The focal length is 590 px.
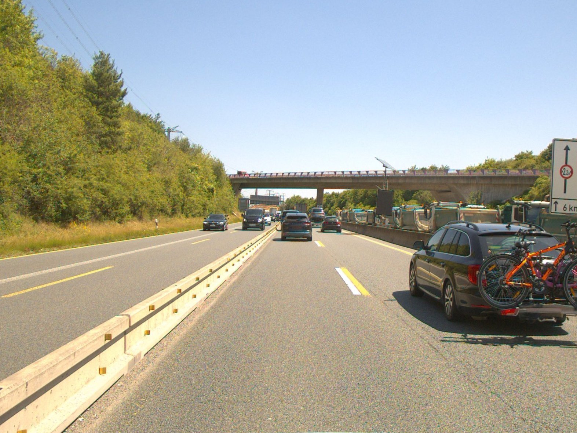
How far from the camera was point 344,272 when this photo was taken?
52.7 ft

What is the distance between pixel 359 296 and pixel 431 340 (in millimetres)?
4008

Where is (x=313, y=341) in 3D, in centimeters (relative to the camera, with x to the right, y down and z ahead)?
(30, 145, 716)

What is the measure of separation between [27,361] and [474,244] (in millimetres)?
5127

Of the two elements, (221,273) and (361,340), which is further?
(221,273)

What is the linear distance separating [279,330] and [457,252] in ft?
9.86

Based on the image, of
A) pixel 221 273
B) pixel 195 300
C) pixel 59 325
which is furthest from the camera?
pixel 221 273

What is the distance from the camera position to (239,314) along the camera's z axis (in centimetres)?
905

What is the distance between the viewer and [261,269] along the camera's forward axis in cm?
1625

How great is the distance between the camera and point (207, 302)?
1024 centimetres

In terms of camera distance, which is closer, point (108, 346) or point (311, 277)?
point (108, 346)

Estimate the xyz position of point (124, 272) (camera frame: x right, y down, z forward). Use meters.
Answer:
(-4.10, 1.33, 14.98)

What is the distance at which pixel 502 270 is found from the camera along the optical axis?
6.79 meters

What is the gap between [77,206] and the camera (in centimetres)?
3476

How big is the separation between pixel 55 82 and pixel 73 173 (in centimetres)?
940

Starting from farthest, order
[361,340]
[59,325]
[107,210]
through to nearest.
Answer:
[107,210]
[59,325]
[361,340]

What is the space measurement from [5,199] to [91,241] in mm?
4042

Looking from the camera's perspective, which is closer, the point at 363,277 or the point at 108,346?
the point at 108,346

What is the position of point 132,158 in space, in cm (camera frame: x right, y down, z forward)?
(-1522, -540, 5841)

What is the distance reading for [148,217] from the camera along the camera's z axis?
49706 mm

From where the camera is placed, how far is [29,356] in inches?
246

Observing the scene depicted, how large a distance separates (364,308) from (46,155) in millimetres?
25216

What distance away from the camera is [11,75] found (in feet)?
105
